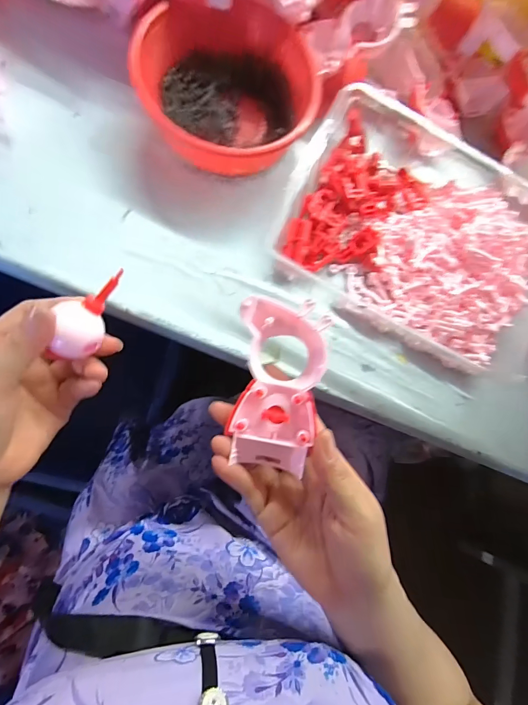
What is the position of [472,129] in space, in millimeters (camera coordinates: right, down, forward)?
(215, -227, 384)

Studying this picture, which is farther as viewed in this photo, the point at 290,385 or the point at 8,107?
the point at 8,107

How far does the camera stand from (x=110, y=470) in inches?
18.05

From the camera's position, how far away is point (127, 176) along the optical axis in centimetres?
31.2

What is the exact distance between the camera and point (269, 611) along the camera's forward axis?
311mm

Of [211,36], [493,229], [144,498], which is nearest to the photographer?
[493,229]

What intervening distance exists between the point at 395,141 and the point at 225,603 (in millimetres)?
458

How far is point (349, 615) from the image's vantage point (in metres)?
0.230

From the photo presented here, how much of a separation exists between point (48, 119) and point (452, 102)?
0.349 metres

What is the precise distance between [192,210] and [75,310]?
0.131 meters

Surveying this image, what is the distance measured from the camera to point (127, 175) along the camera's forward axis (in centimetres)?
31.2

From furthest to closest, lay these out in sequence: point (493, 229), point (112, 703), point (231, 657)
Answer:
1. point (493, 229)
2. point (231, 657)
3. point (112, 703)

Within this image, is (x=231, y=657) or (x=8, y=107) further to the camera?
(x=8, y=107)

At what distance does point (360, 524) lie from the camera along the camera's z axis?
0.200 metres

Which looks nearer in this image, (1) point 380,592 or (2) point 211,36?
(1) point 380,592

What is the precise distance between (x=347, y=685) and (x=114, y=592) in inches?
8.43

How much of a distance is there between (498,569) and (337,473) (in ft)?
3.006

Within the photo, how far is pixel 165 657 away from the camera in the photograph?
21.9 centimetres

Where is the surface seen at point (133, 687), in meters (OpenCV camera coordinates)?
(-0.074, 0.191, 0.197)

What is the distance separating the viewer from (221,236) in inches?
12.04

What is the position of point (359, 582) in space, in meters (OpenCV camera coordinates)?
(0.059, 0.142, 0.210)

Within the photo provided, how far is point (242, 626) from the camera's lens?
0.969 ft

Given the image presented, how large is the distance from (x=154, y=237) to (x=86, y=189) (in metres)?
0.063
